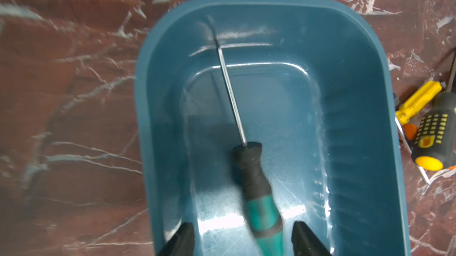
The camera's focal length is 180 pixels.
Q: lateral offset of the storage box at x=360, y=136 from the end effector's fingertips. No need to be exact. 10 cm right
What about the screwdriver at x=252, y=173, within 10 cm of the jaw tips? Yes
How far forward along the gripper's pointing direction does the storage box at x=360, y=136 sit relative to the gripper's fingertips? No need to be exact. About 7 cm
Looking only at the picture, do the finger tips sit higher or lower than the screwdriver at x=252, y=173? Lower
